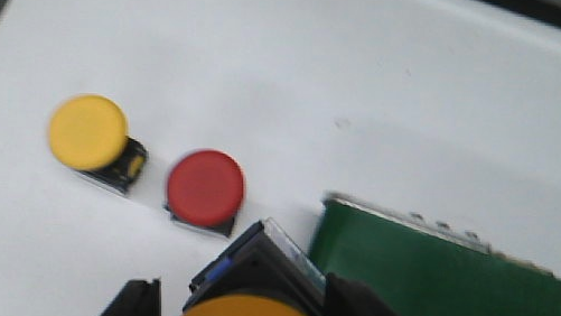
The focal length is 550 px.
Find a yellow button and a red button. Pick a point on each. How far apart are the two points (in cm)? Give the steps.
Yellow button: pixel (87, 127), depth ≈ 26.5 cm
Red button: pixel (204, 185), depth ≈ 26.1 cm
Gap across the image ≈ 6.3 cm
Depth gap = 26.5 − 26.1 = 0.4 cm
Total distance = √(gap across the image² + depth gap²) = √(6.3² + 0.4²) = 6.3 cm
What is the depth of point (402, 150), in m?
0.347
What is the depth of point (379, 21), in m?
0.367
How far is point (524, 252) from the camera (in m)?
0.335
